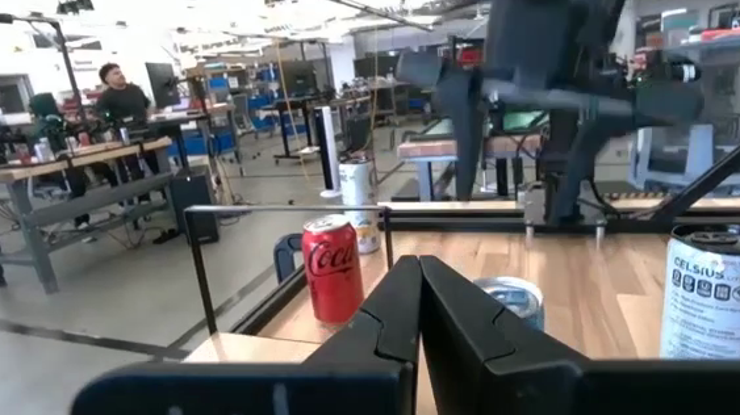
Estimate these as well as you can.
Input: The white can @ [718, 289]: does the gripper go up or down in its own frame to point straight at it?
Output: Down.
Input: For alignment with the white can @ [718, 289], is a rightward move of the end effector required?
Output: Yes.
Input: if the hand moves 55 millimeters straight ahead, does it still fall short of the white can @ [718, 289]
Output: Yes.
